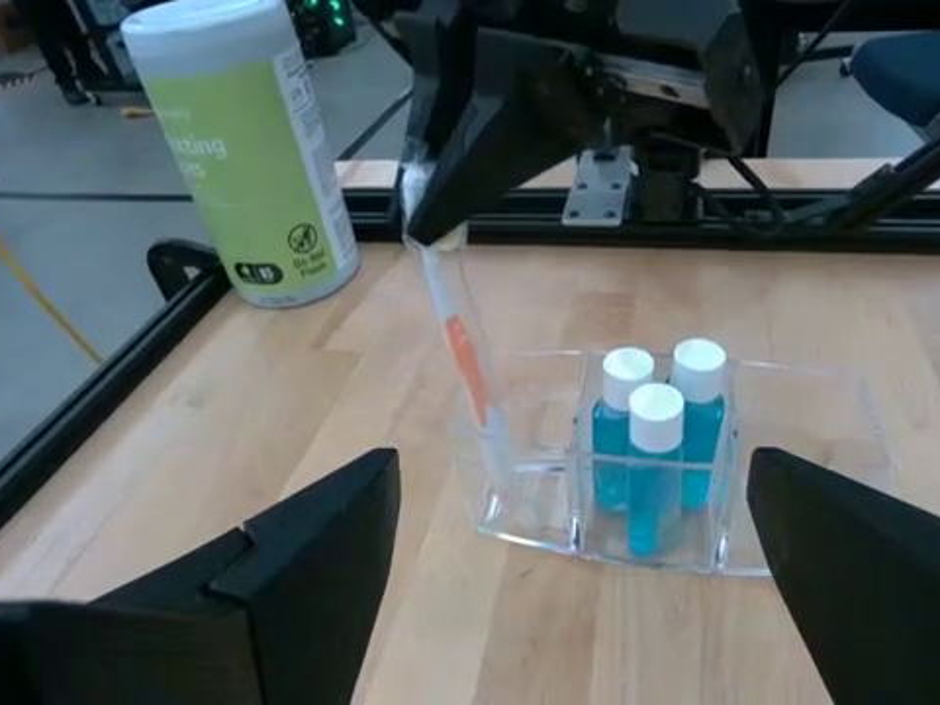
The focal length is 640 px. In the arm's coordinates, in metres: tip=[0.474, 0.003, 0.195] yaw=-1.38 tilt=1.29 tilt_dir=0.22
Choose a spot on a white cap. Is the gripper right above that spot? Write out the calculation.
White cap: at (655, 400)
Going straight down, the gripper lands: below the picture
Offset right in the picture: about 0.039 m
Offset up in the picture: about 0.121 m
Picture right, in the arm's axes = (cos(yaw), sin(yaw)) = (cos(-1.38), sin(-1.38)) = (0.190, -0.982)
Picture up, in the arm's axes = (-sin(yaw), cos(yaw)) = (0.982, 0.190)
Move = offset right * picture right + offset up * picture up = 0.039 * (0.190, -0.982) + 0.121 * (0.982, 0.190) = (0.126, -0.015) m
Goal = tip + move = (0.474, 0.003) + (0.126, -0.015) = (0.600, -0.012) m
Length of the move = sqrt(0.126^2 + (-0.015)^2) = 0.127 m
Lined up (within 0.02 m)? 0.127 >= 0.02, so no
